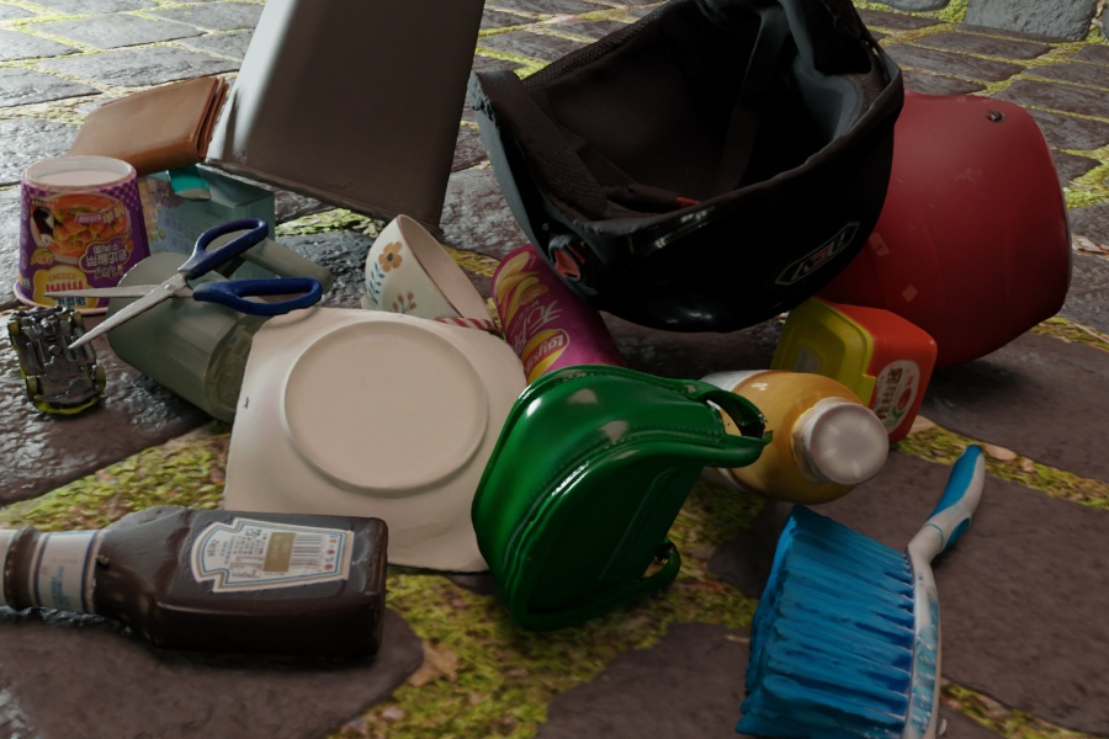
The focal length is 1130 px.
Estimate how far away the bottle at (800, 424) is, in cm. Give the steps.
Opposite edges: (716, 471), (879, 470)
True size ~ 8.6 cm
Apparent size = sqrt((879 - 716)**2 + (471 - 470)**2) = 163 px
Distance = focal length * true size / apparent size = 1130 * 8.6 / 163 = 59.6 cm
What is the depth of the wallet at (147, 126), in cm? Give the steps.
Opposite edges: (67, 151), (219, 113)
True size ~ 13.0 cm
Apparent size = sqrt((219 - 67)**2 + (151 - 113)**2) = 157 px
Distance = focal length * true size / apparent size = 1130 * 13.0 / 157 = 93.6 cm
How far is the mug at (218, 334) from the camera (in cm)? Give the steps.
Opposite edges: (267, 223), (152, 378)
True size ~ 12.6 cm
Apparent size = sqrt((267 - 152)**2 + (378 - 223)**2) = 193 px
Distance = focal length * true size / apparent size = 1130 * 12.6 / 193 = 73.8 cm
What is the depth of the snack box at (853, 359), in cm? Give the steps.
Opposite edges: (787, 314), (923, 398)
True size ~ 10.2 cm
Apparent size = sqrt((923 - 787)**2 + (398 - 314)**2) = 160 px
Distance = focal length * true size / apparent size = 1130 * 10.2 / 160 = 72.0 cm
